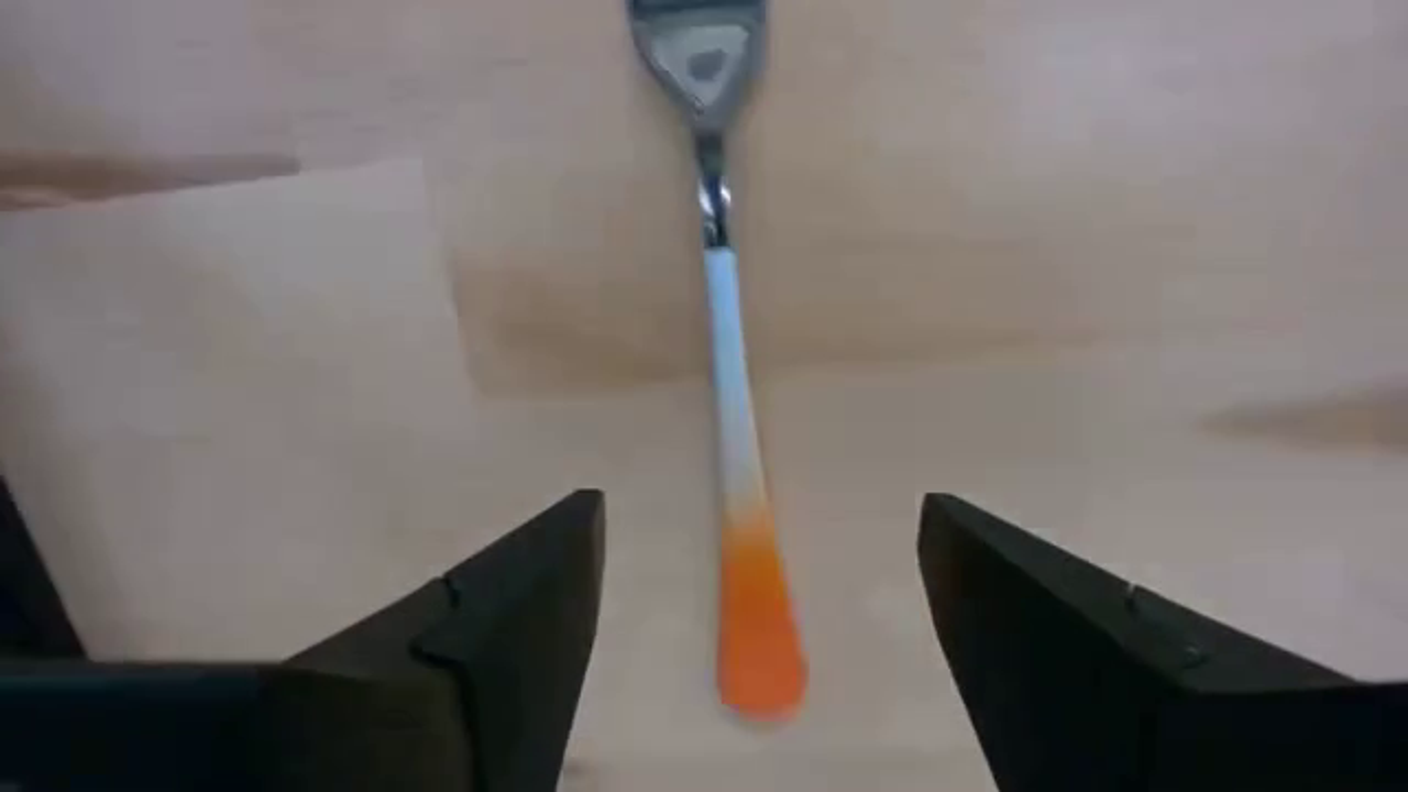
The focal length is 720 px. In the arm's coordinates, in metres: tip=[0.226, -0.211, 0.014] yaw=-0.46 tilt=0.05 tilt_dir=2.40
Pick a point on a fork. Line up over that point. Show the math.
Fork: at (727, 377)
Where the gripper would land: (769, 441)
Offset right in the picture ~ -0.009 m
Offset up in the picture ~ 0.013 m
Picture right, in the arm's axes = (cos(yaw), sin(yaw)) = (cos(-0.46), sin(-0.46)) = (0.896, -0.444)
Picture up, in the arm's axes = (-sin(yaw), cos(yaw)) = (0.444, 0.896)
Move = offset right * picture right + offset up * picture up = -0.009 * (0.896, -0.444) + 0.013 * (0.444, 0.896) = (-0.002, 0.016) m
Target = tip + move = (0.226, -0.211) + (-0.002, 0.016) = (0.224, -0.195) m
Distance to move = sqrt((-0.002)**2 + 0.016**2) = 0.016 m
Already lined up (within 0.02 m)? 0.016 < 0.02, so yes
